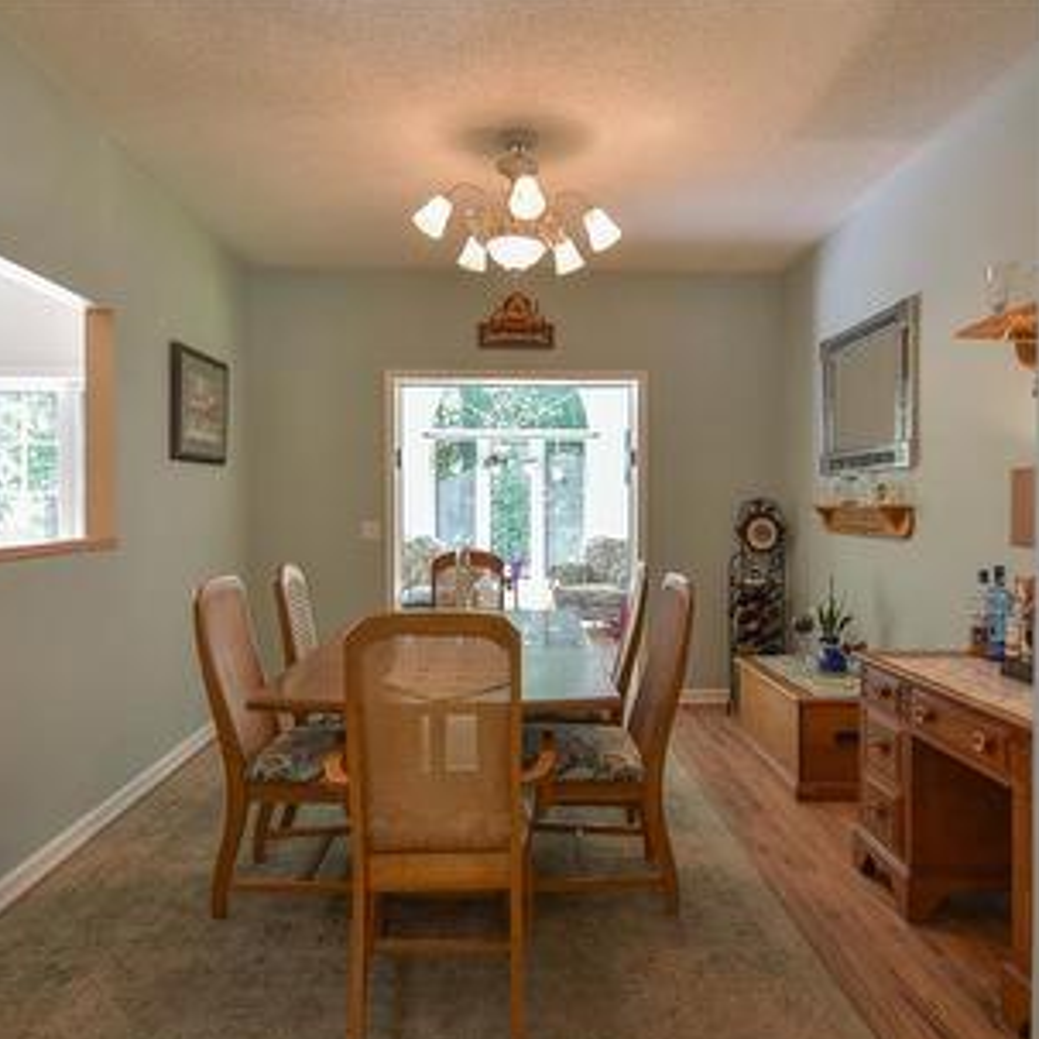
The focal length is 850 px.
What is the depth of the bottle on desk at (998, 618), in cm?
247.1
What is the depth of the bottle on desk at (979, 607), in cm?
262.7
